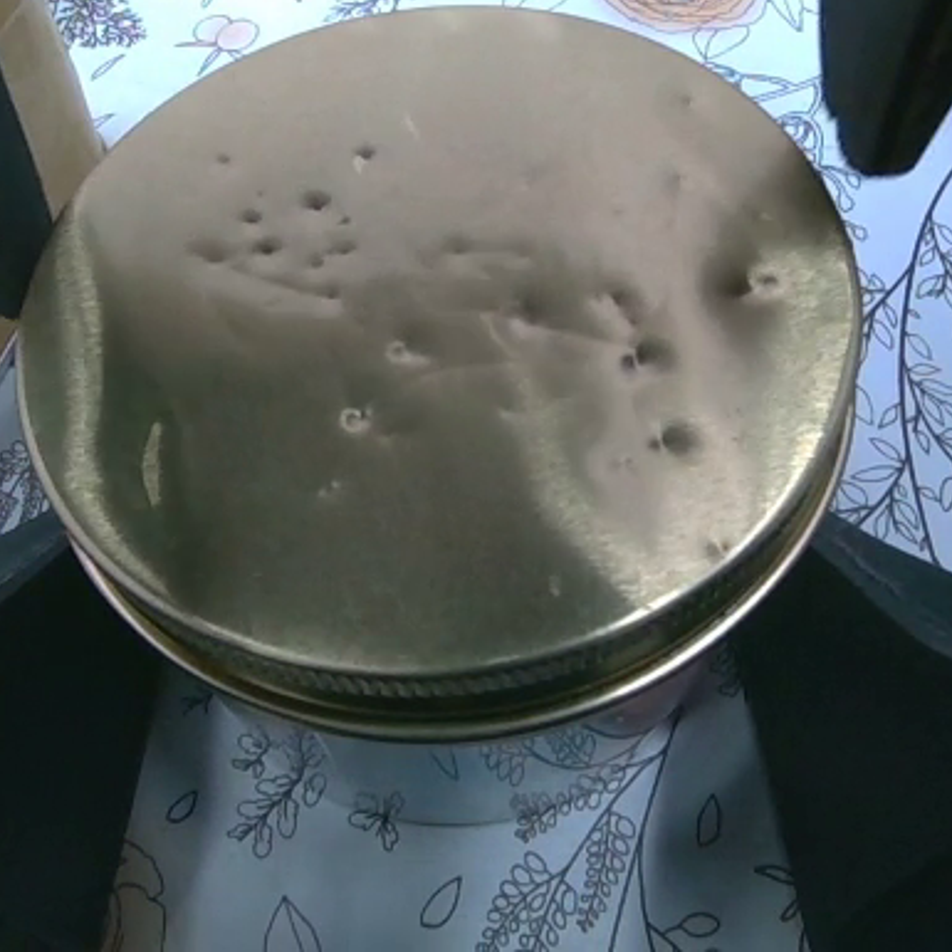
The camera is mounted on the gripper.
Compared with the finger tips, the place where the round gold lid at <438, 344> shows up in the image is higher.
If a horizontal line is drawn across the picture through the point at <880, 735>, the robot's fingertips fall above it.
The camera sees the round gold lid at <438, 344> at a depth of 8.8 cm.
